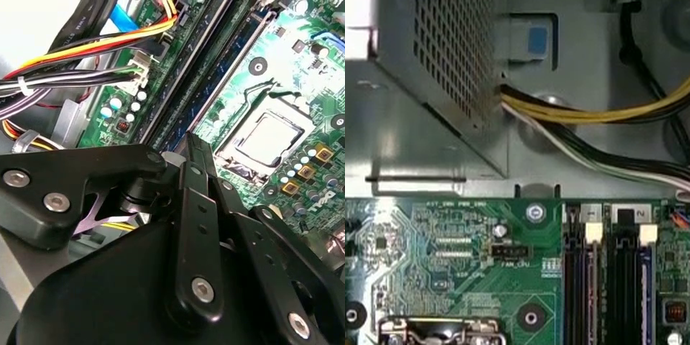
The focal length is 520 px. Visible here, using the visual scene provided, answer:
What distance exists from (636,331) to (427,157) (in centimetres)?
10.3

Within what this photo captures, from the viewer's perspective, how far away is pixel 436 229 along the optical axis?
0.223m

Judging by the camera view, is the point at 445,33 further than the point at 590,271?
No

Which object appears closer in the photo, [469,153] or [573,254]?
[469,153]

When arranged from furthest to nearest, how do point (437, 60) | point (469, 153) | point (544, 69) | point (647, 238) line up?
1. point (544, 69)
2. point (647, 238)
3. point (469, 153)
4. point (437, 60)

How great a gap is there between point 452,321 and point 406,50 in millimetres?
143

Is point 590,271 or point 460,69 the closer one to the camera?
point 460,69

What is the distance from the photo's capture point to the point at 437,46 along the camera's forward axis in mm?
121

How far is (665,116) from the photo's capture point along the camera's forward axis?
19.5 centimetres

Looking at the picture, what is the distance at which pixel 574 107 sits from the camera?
0.234 m

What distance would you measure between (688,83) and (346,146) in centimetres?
11.6

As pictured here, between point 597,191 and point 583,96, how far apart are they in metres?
0.043

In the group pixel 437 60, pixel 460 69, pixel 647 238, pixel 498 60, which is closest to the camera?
pixel 437 60

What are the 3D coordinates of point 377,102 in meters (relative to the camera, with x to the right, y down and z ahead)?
(-0.027, -0.014, 0.107)

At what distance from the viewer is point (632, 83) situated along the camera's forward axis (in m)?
0.232

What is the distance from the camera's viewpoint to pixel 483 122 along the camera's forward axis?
6.95 inches

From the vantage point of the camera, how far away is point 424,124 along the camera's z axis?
0.410 feet

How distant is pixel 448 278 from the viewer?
0.220 m

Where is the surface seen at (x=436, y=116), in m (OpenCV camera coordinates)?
(-0.018, -0.012, 0.120)

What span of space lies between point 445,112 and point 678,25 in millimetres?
149

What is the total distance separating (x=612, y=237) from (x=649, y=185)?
0.097 feet

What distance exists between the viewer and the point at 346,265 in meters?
0.225

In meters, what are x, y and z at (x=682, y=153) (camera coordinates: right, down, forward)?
(0.073, -0.008, 0.224)
